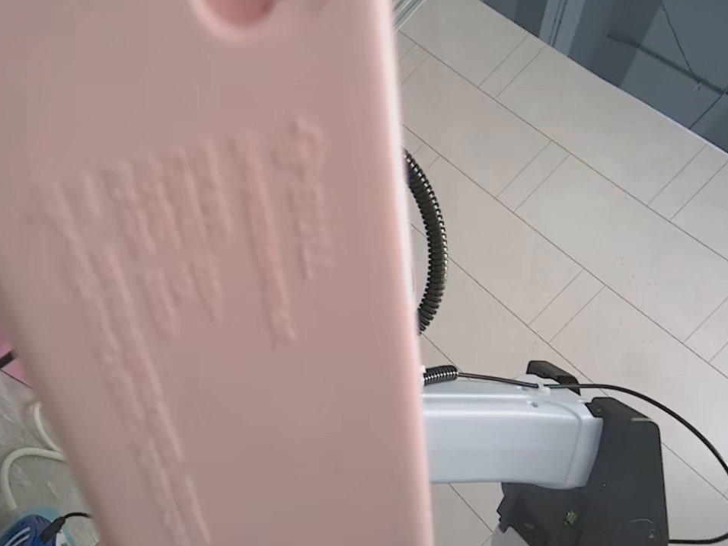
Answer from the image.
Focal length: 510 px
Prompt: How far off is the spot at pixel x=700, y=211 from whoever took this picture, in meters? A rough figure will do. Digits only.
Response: 0.89

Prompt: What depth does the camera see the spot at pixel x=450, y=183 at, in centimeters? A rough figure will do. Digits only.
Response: 96

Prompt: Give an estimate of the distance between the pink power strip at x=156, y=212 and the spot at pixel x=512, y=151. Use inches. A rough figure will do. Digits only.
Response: 38

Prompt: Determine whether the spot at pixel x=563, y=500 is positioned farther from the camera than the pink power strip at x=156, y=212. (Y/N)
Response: Y

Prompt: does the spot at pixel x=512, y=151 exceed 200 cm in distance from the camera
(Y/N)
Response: N

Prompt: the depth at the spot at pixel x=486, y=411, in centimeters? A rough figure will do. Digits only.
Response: 33

